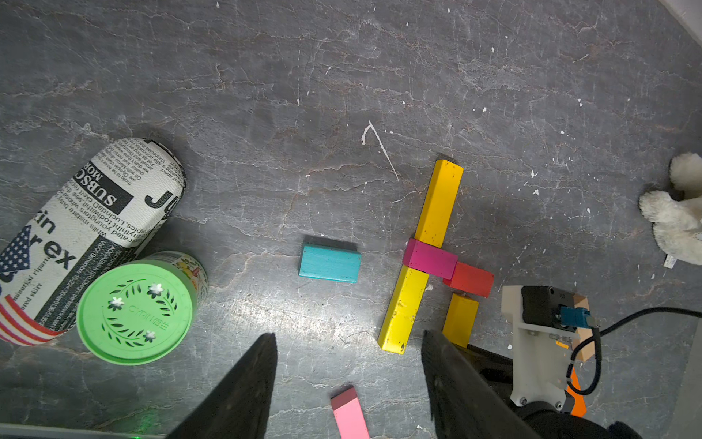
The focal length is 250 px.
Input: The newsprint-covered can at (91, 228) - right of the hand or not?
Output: nope
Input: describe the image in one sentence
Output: A view past two dark gripper fingers shows colored blocks on a grey marbled surface, with a newsprint-patterned cylinder and a green-lidded container on the left and part of a fluffy pale toy on the right.
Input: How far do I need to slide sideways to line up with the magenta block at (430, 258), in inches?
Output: It comes to 3.6 inches right.
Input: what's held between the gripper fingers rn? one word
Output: Nothing
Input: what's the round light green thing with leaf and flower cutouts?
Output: A container lid
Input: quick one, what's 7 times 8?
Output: 56
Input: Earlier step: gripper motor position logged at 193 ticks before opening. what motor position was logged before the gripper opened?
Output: 193 ticks
